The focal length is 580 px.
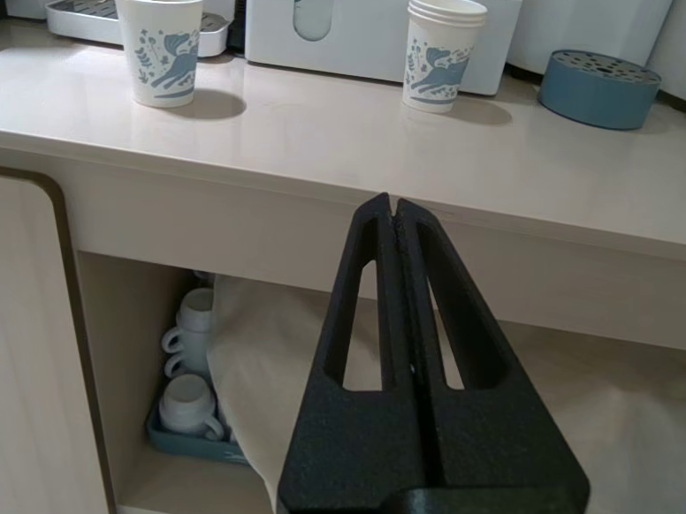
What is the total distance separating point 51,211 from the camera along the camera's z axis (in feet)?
1.491

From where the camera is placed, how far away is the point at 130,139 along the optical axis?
1.450ft

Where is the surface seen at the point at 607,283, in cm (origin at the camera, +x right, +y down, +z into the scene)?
(20.9, 2.1, 45.6)

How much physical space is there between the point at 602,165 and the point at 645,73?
0.186 metres

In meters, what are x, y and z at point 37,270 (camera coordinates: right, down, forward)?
(-0.260, 0.011, 0.492)

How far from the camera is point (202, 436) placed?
78.1 centimetres

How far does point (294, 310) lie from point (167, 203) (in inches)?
12.83

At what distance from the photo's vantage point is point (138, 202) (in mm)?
455

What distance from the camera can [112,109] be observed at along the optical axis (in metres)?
0.485

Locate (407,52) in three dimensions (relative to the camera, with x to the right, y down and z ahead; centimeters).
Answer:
(6.4, -20.2, 56.4)

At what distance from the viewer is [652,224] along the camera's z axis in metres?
0.441

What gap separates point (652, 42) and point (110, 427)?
0.789 meters

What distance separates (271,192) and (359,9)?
265 millimetres

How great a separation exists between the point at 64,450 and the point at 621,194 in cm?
61.9

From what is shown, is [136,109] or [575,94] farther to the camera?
[575,94]

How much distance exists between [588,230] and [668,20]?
432mm

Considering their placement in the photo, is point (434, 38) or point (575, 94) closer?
point (434, 38)

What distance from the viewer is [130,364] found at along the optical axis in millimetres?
684

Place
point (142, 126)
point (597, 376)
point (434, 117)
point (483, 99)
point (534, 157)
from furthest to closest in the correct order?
point (597, 376) > point (483, 99) > point (434, 117) > point (534, 157) > point (142, 126)

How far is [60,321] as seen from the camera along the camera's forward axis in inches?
20.62

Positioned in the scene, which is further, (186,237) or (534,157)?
(534,157)

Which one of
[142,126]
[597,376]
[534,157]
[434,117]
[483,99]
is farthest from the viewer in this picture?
[597,376]

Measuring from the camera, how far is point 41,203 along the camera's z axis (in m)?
0.451
